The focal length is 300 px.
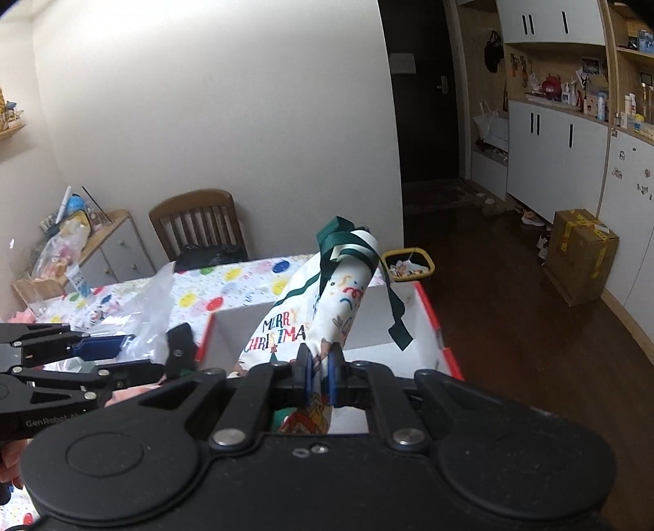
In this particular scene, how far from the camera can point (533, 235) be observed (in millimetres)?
1864

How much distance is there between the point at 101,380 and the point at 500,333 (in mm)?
1513

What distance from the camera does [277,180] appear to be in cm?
124.9

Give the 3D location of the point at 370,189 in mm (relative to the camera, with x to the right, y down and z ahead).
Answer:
(218, -395, 1300)

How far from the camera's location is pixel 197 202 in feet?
3.98

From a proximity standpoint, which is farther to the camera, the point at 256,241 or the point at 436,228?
the point at 436,228

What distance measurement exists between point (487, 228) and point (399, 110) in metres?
1.33

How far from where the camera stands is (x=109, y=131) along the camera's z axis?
101.0 centimetres

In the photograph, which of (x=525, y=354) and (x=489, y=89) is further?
(x=489, y=89)

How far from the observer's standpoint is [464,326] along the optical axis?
135.4 cm

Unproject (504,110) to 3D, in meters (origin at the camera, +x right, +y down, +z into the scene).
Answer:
(1.443, -1.329, 1.813)

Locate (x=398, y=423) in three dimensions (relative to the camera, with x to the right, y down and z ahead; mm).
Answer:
(17, 33, 62)

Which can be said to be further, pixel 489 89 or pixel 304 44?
pixel 489 89

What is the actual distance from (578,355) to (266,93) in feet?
5.91

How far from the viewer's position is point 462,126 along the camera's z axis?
2.46 meters

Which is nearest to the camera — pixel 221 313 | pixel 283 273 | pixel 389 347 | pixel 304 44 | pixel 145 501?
pixel 145 501

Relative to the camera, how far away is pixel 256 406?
0.229ft

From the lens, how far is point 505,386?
1.04m

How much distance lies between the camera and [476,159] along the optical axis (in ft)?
8.18

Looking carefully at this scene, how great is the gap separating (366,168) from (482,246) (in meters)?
1.13

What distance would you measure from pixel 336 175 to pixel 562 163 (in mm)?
1478

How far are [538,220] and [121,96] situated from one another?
274.5cm

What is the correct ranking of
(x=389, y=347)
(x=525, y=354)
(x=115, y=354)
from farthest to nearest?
(x=525, y=354) > (x=389, y=347) > (x=115, y=354)
